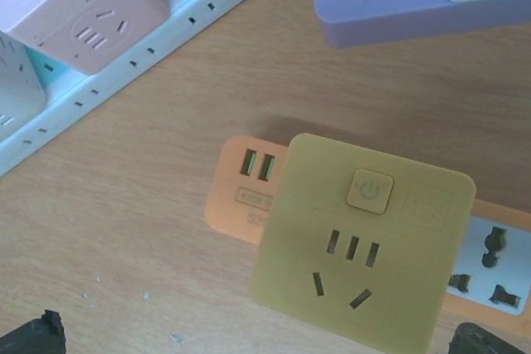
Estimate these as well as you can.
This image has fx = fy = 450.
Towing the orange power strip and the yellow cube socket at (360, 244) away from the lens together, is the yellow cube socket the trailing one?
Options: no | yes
yes

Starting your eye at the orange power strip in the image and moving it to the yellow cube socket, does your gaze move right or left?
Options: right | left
right

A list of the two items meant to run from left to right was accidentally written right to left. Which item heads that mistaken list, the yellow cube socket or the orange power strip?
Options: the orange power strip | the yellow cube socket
the yellow cube socket

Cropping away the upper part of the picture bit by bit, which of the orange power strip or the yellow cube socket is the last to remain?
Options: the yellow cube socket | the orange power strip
the yellow cube socket

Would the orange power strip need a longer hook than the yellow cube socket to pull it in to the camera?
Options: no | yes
yes

